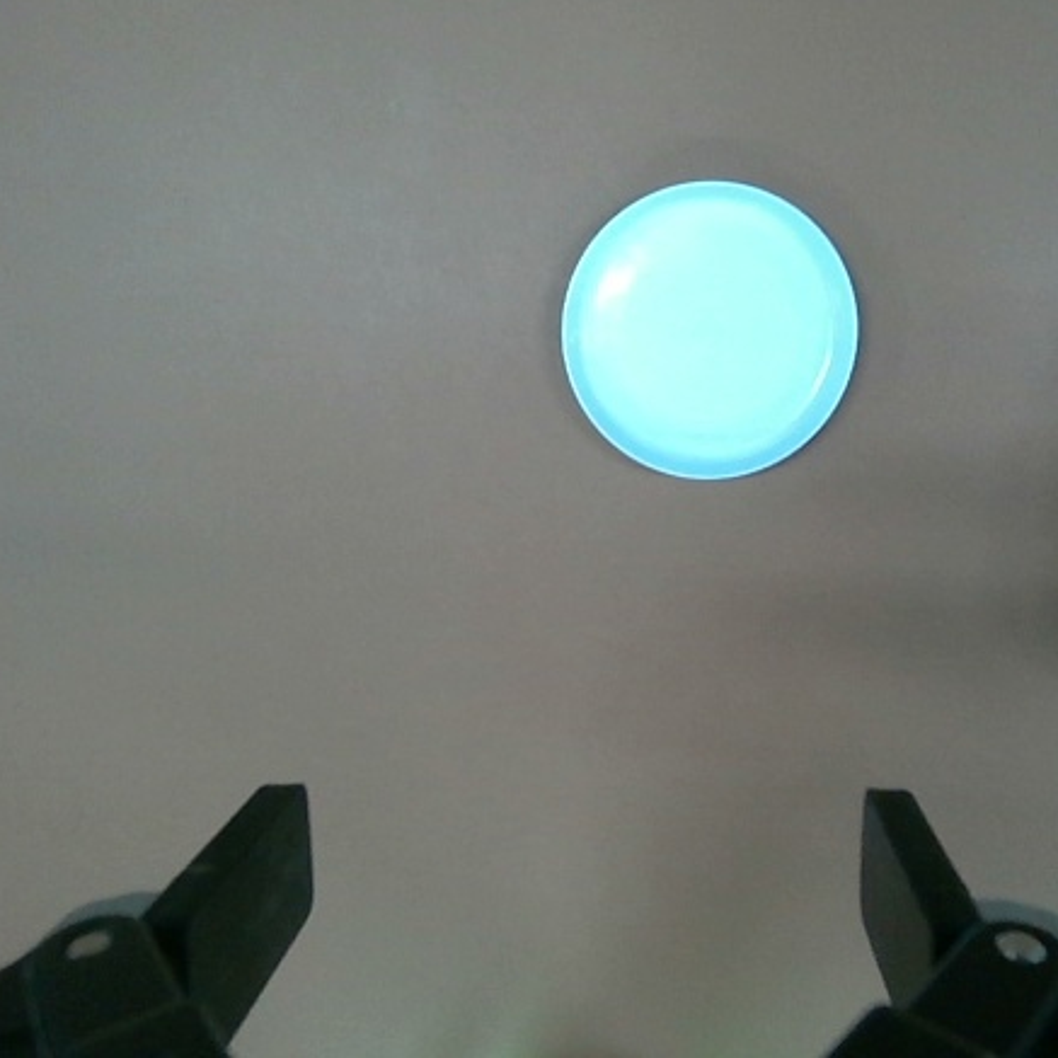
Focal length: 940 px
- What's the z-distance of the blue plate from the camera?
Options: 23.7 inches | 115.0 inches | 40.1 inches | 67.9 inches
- 23.7 inches
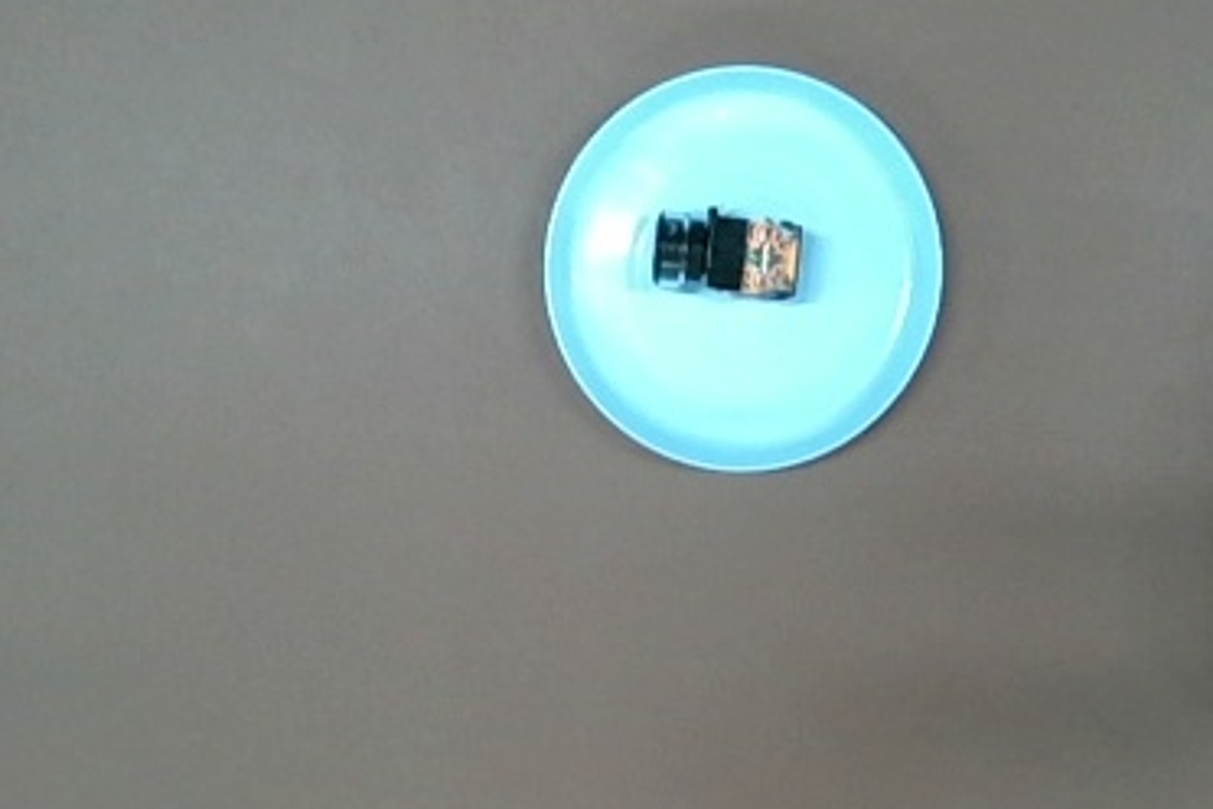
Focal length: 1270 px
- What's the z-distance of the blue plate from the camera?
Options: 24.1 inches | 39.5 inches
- 24.1 inches
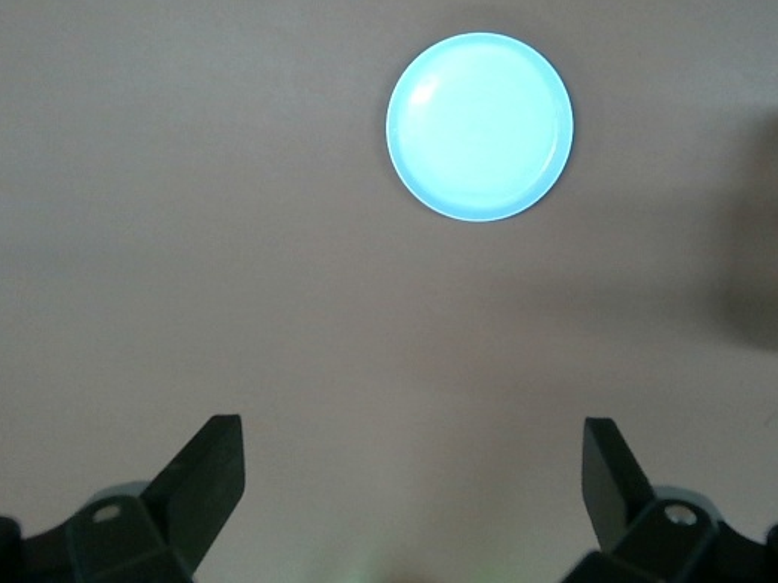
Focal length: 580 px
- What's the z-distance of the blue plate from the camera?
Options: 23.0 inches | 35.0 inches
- 23.0 inches
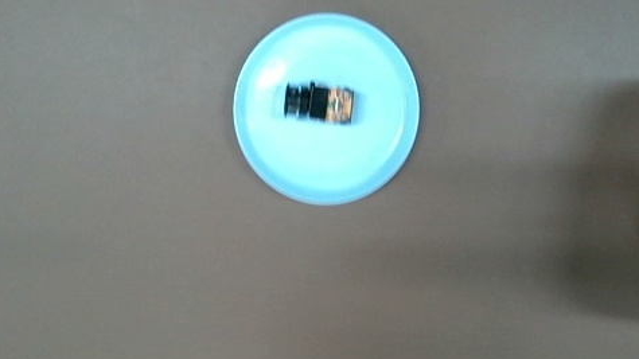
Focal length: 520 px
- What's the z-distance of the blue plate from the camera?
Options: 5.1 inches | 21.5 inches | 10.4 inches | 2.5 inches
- 21.5 inches
